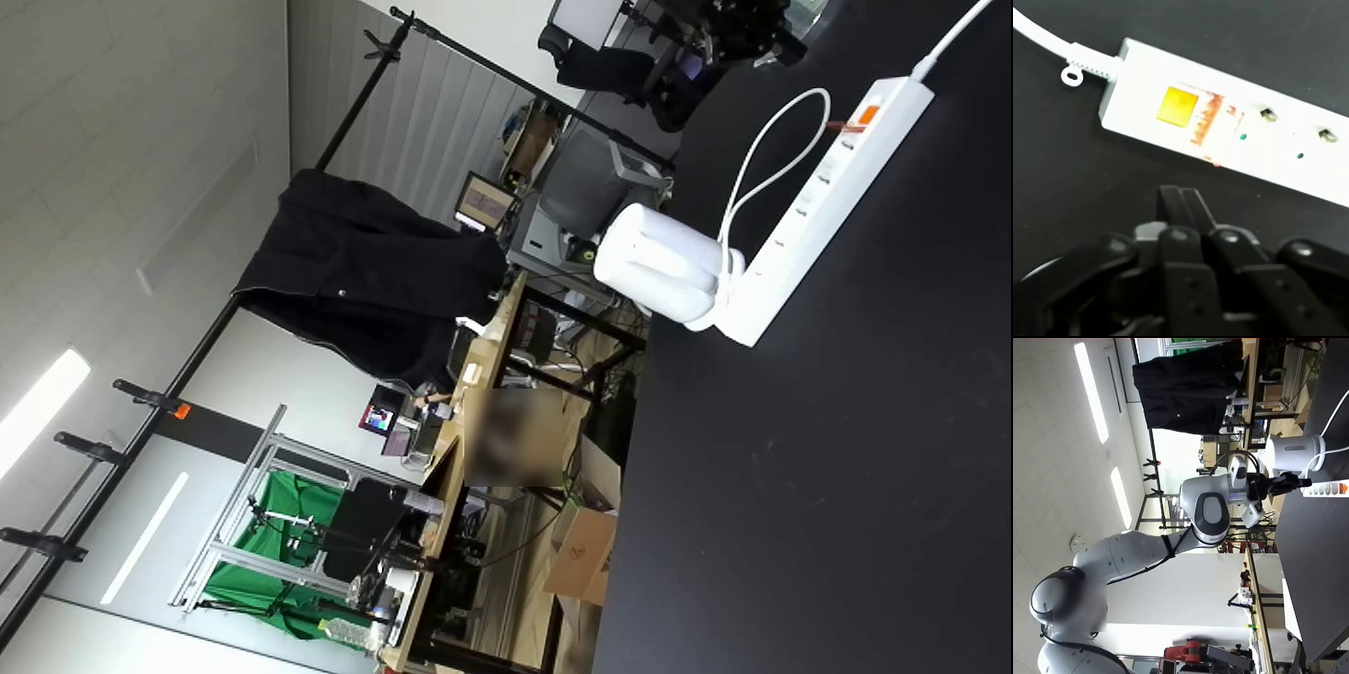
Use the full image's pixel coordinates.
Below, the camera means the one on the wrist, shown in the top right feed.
Q: Between pixel (1300, 52) and pixel (1079, 224), what's the distance?
A) 12.0 cm
B) 19.3 cm
A: B) 19.3 cm
Q: Are the camera and pixel (1146, 166) separated by more than 20 cm?
A) Yes
B) No
A: A) Yes
Q: Say the depth of pixel (1229, 143).
A) 55.1 cm
B) 28.4 cm
A: B) 28.4 cm
Q: Pixel (1128, 86) or pixel (1074, 136), farther from camera?
A) pixel (1128, 86)
B) pixel (1074, 136)
A: B) pixel (1074, 136)
Q: Which sits closer to the camera, pixel (1300, 52) or pixel (1109, 247), in this frame?
A) pixel (1300, 52)
B) pixel (1109, 247)
A: B) pixel (1109, 247)
Q: Pixel (1079, 224) — depth?
A) 10.2 cm
B) 18.2 cm
C) 32.4 cm
D) 57.7 cm
A: C) 32.4 cm
